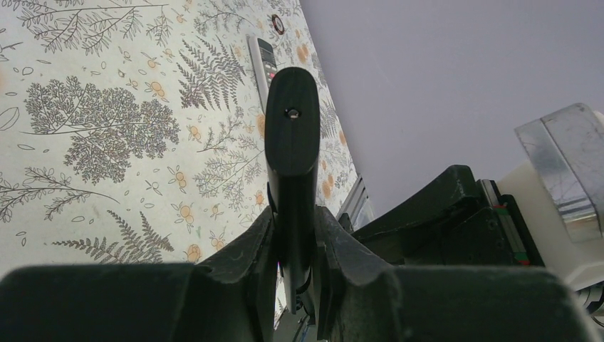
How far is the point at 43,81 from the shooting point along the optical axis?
225 millimetres

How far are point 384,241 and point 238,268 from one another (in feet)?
0.45

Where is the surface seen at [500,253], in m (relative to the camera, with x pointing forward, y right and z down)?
(0.146, 0.095, 0.038)

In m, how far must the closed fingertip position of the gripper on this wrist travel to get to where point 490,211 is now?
0.10

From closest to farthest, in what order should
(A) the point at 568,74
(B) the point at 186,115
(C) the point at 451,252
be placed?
(C) the point at 451,252 → (B) the point at 186,115 → (A) the point at 568,74

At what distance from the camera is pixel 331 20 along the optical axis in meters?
0.76

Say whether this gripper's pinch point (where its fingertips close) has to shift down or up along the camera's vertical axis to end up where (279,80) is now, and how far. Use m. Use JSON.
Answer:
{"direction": "up", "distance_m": 0.045}

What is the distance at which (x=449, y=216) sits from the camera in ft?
0.55

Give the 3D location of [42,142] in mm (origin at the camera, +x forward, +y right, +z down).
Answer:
(216, -187, -23)

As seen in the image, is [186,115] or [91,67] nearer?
[91,67]

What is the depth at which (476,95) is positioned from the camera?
709mm

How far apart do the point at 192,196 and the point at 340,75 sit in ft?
1.95

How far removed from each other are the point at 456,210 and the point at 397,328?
0.15m

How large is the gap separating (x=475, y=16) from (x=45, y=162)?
30.86 inches

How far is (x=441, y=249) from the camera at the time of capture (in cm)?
18.2

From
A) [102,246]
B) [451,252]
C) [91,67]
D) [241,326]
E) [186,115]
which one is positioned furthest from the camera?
[186,115]

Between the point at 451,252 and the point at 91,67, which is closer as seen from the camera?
the point at 451,252

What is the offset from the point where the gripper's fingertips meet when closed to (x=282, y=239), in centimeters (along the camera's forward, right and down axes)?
(-4.7, -0.5, 0.3)

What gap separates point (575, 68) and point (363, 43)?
446 mm

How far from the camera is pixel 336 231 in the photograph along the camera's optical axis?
105mm

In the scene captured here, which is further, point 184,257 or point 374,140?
point 374,140

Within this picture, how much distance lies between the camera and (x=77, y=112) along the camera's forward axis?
24.2 centimetres

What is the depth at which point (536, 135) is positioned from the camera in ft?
0.38

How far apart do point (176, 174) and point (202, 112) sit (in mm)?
91

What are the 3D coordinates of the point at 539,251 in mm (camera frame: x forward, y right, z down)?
(146, 114, 37)

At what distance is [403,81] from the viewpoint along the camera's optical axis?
29.71 inches

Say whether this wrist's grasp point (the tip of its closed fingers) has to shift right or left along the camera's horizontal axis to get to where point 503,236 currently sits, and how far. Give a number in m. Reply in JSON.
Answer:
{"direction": "right", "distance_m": 0.098}
